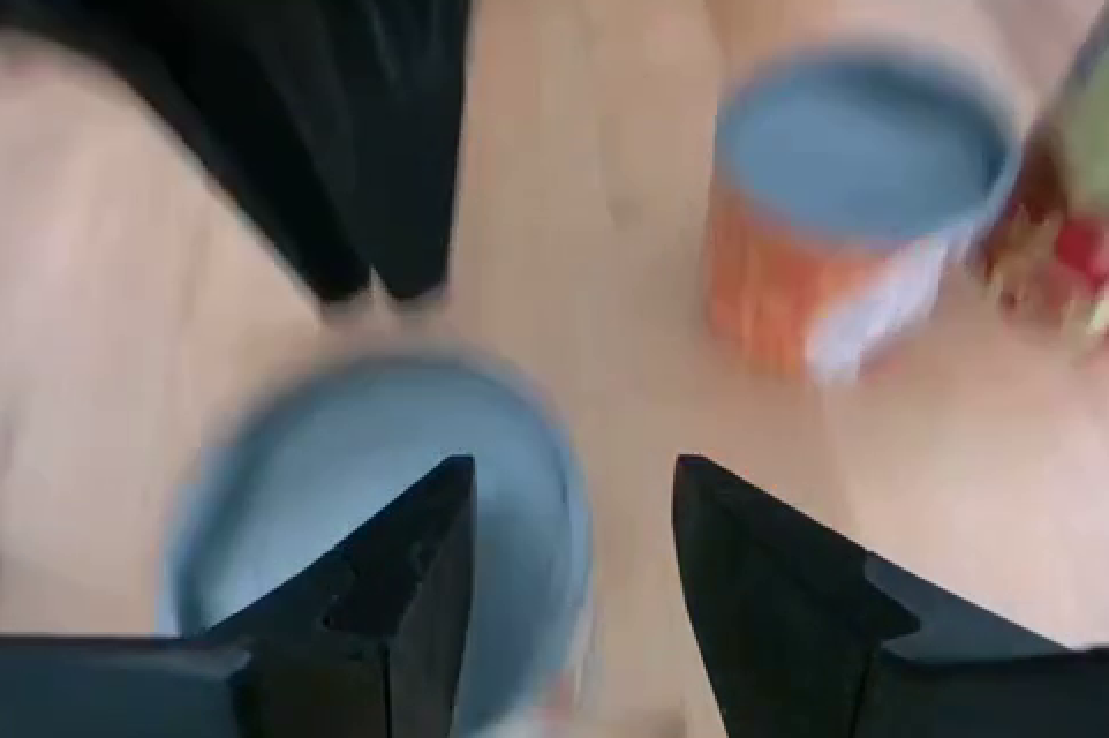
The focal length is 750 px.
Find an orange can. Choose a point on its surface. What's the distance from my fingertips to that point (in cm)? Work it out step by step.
Where the fingertips would meet: pixel (572, 485), depth ≈ 11.0 cm
Orange can: pixel (868, 148), depth ≈ 17.4 cm
Forward = object depth - fingertip depth = 17.4 - 11.0 = 6.4 cm
Right of the fingertips ≈ 7.6 cm
Down from the fingertips ≈ -6.7 cm
Straight-line distance = √(forward² + right² + down²) = √(6.4² + 7.6² + (-6.7)²) = 12.0 cm
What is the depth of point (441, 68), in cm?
12.3
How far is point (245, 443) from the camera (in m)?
0.12
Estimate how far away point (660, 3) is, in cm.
28.9
